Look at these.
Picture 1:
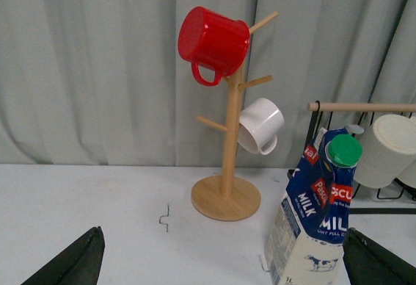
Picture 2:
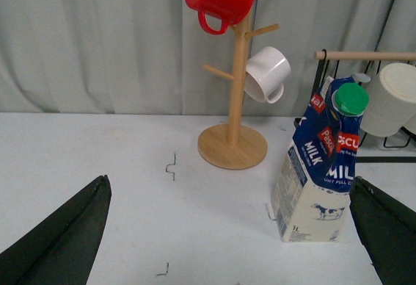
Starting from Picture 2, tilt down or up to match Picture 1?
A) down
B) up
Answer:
B
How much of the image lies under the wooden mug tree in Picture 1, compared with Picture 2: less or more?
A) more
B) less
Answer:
B
